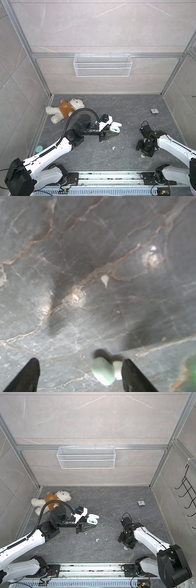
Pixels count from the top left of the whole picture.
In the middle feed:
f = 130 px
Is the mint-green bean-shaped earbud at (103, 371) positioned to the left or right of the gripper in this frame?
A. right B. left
A.
